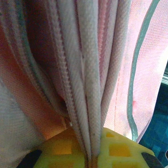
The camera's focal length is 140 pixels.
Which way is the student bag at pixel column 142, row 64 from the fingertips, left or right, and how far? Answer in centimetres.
right: 4.3 cm
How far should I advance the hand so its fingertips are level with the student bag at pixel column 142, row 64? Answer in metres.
about 0.046 m
